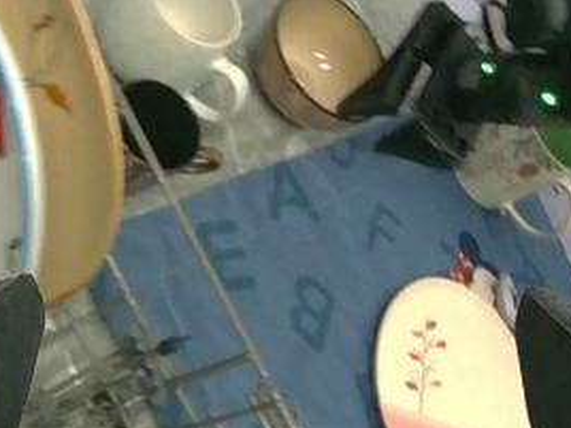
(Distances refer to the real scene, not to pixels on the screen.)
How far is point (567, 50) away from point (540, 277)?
392mm

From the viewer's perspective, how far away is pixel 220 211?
2.190 feet

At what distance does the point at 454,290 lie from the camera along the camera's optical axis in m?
0.801

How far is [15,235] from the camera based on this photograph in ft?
1.151

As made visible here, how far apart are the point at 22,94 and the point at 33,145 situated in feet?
0.065

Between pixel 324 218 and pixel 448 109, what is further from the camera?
pixel 324 218

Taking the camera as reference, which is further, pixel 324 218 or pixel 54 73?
pixel 324 218

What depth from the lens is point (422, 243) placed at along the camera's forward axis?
805 mm

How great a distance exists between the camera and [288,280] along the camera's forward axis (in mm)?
682

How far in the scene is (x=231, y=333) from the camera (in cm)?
63.0

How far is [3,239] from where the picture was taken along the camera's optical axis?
357mm

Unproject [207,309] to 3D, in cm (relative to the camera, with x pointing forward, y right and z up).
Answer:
(62.4, -5.7, -7.1)

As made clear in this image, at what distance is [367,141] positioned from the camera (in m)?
0.808

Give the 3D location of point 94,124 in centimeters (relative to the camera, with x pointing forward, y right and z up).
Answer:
(37.0, -8.4, 4.0)

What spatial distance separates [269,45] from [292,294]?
8.21 inches

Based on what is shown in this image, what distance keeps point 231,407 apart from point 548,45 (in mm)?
343

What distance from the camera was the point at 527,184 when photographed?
850mm

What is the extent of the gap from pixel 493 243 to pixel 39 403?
1.704ft

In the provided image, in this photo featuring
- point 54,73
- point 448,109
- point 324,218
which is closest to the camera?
point 54,73

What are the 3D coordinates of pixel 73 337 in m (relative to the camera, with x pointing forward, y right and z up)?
(0.555, -0.140, -0.081)

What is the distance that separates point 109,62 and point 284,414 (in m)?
0.319

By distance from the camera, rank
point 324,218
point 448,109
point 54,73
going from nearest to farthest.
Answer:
point 54,73 < point 448,109 < point 324,218

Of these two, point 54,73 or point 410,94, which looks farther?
point 410,94
